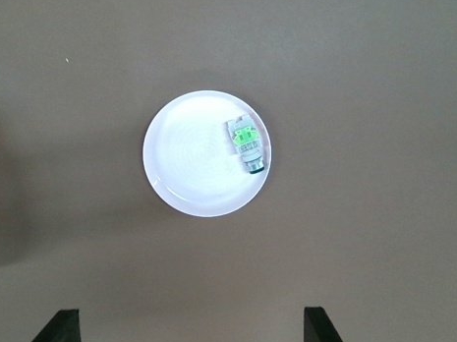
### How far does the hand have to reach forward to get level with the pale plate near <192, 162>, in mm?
406

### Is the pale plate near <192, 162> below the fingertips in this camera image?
no

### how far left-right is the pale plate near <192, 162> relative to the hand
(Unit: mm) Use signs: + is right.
-23

